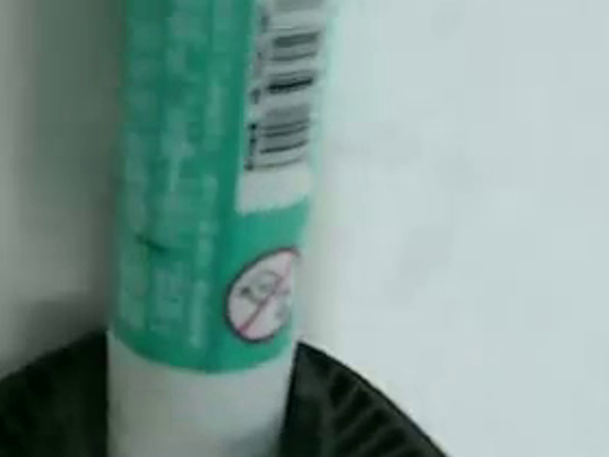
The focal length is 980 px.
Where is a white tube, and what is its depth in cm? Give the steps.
Pixel: (199, 131)
Opposite edges: (120, 127), (314, 134)
Size in pixels = √((314 − 120)² + (134 − 127)²) = 194 px
Physical size ≈ 2.1 cm
Depth = focal length × physical size / size in pixels = 980 × 2.1 / 194 = 10.6 cm
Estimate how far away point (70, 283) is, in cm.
13.4
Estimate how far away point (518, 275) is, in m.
0.14
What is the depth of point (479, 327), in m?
0.15
